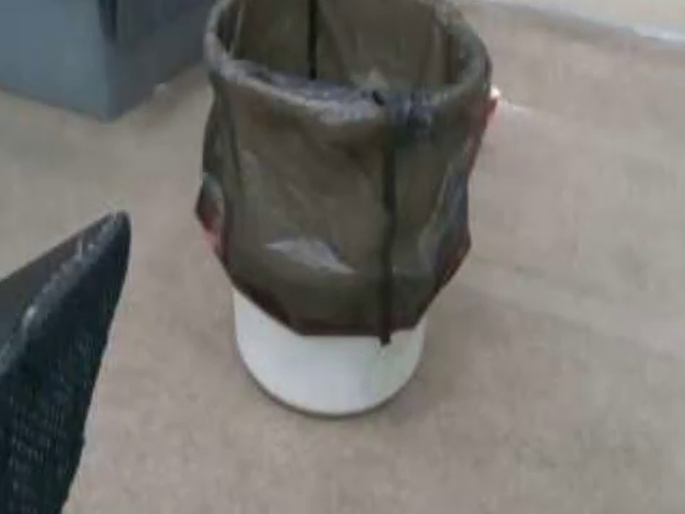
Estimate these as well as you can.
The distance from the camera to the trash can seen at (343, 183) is 531 millimeters.
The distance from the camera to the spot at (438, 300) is 784 millimeters.
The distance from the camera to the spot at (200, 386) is 661 millimeters.
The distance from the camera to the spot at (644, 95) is 1240 millimeters.
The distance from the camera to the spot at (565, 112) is 1162 millimeters.
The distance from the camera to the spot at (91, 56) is 949 millimeters.
